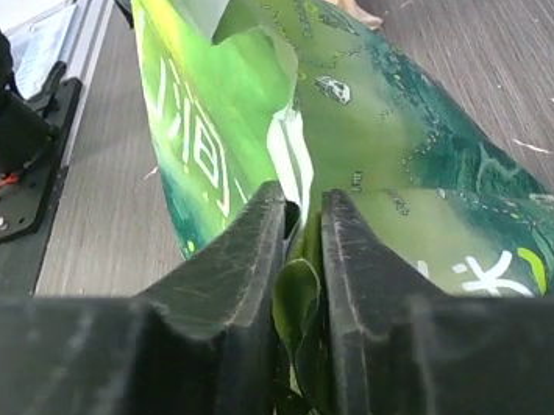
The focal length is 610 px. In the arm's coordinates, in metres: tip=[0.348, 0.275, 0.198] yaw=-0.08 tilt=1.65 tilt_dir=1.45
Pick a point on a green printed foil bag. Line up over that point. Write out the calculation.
Green printed foil bag: pixel (270, 88)
Going straight down, the gripper lands at: (301, 196)
Error right in the picture ≈ -0.003 m
Error up in the picture ≈ 0.028 m
Picture right, in the arm's axes = (cos(yaw), sin(yaw)) = (cos(-0.08), sin(-0.08)) = (0.997, -0.080)
Picture up, in the arm's axes = (-sin(yaw), cos(yaw)) = (0.080, 0.997)
Move = error right × picture right + error up × picture up = -0.003 × (0.997, -0.080) + 0.028 × (0.080, 0.997) = (-0.001, 0.028) m
New position = tip + move = (0.348, 0.275) + (-0.001, 0.028) = (0.347, 0.303) m
Distance to move = √((-0.001)² + 0.028²) = 0.028 m
Lined up to begin with (within 0.02 m)? 0.028 ≥ 0.02, so no
